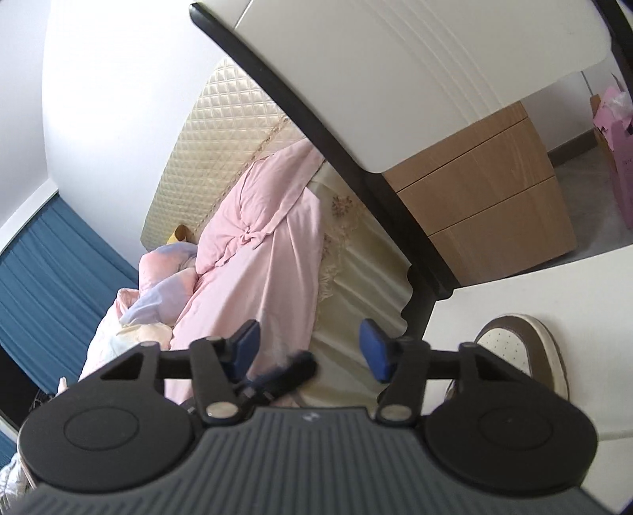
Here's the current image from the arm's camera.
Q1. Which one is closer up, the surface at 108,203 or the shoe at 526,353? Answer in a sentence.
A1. Comparing how far the surface at 108,203 and the shoe at 526,353 are from the camera, the nearer is the shoe at 526,353.

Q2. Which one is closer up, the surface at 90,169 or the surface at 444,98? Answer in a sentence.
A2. Comparing how far the surface at 90,169 and the surface at 444,98 are from the camera, the nearer is the surface at 444,98.

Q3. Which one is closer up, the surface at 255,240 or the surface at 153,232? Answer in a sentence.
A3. Comparing how far the surface at 255,240 and the surface at 153,232 are from the camera, the nearer is the surface at 255,240.

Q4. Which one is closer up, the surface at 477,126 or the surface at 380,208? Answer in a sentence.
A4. Comparing how far the surface at 477,126 and the surface at 380,208 are from the camera, the nearer is the surface at 380,208.

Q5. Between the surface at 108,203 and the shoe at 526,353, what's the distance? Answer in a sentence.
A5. From the surface at 108,203 to the shoe at 526,353 it is 260.7 centimetres.

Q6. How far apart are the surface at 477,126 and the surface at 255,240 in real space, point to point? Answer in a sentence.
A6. The distance separating the surface at 477,126 and the surface at 255,240 is roughly 52.5 centimetres.

